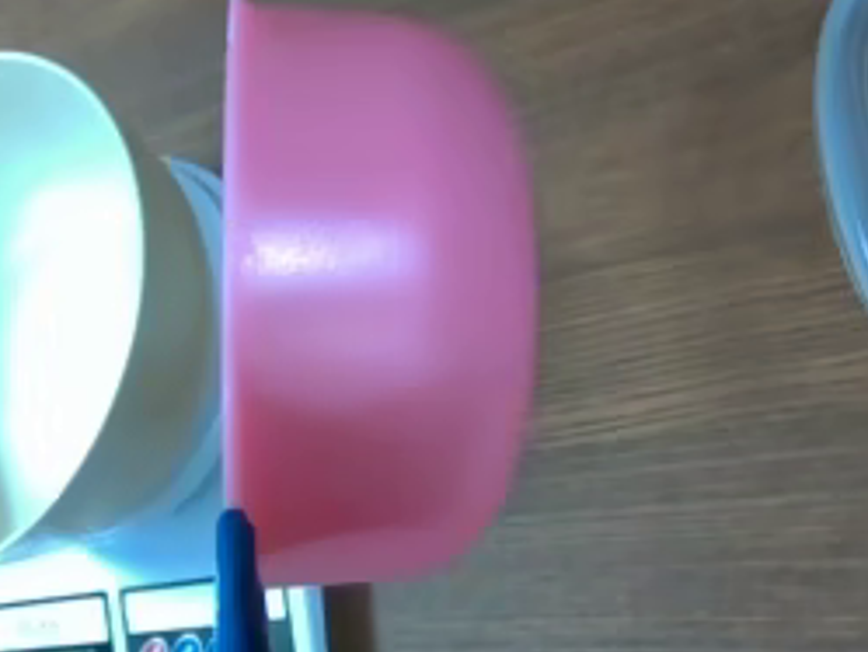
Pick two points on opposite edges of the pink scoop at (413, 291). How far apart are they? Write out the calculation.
Real span ≈ 3.2 cm
Opposite edges: (224, 291), (535, 291)
Span in the image = 535 - 224 = 311 px
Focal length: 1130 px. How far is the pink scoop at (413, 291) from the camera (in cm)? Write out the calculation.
Depth = focal length · real span / span in the image = 1130 · 3.2 / 311 = 11.6 cm
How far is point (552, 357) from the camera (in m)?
0.34
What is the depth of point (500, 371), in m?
0.11
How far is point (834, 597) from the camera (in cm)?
29.0
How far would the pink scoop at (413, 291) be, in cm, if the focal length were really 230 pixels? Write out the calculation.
Depth = focal length · real span / span in the image = 230 · 3.2 / 311 = 2.4 cm
